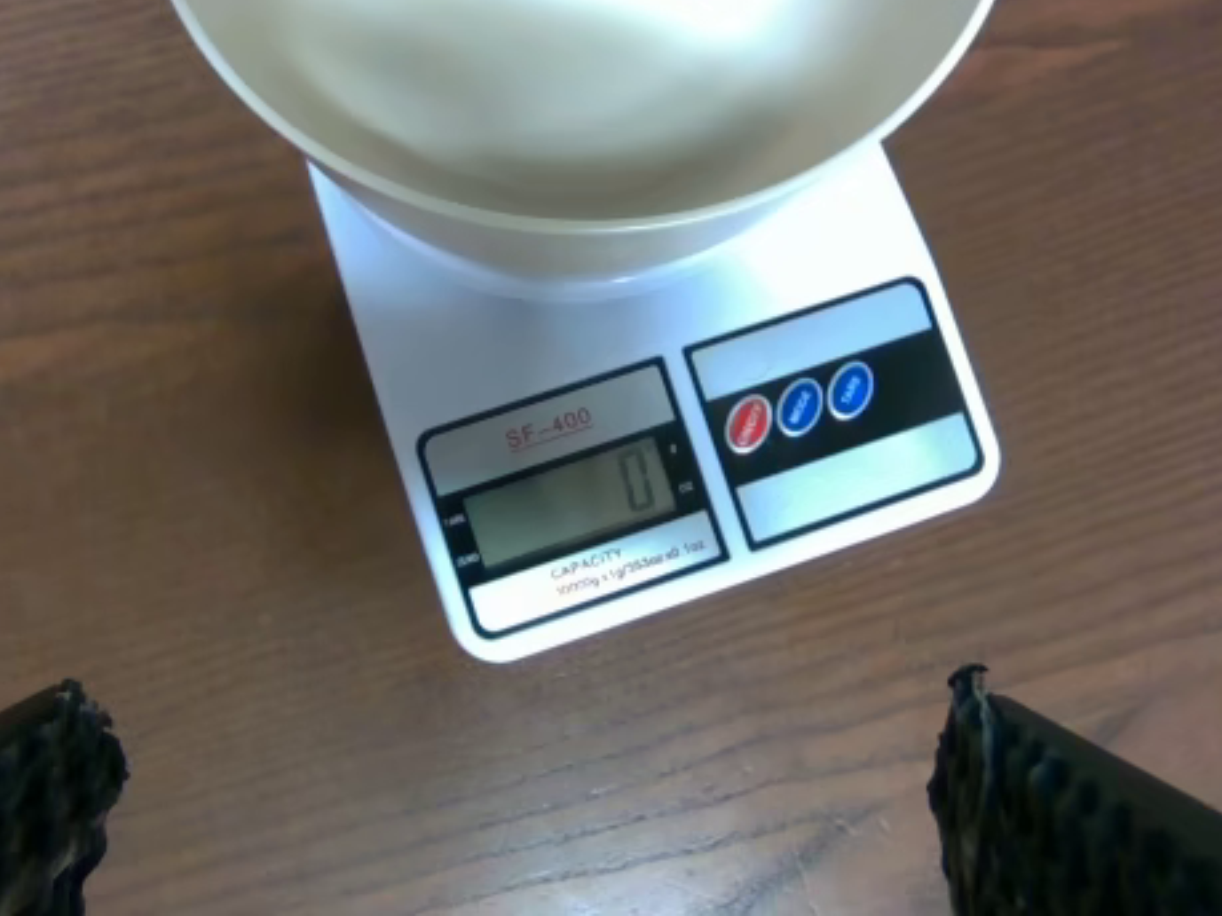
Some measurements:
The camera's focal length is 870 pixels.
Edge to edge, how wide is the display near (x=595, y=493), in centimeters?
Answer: 1.9cm
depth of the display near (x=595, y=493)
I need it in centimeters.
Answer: 22.2cm
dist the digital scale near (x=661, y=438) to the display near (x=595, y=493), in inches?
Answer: 0.9in
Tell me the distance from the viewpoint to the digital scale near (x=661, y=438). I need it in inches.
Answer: 8.8in
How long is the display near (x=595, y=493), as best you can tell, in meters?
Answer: 0.050m
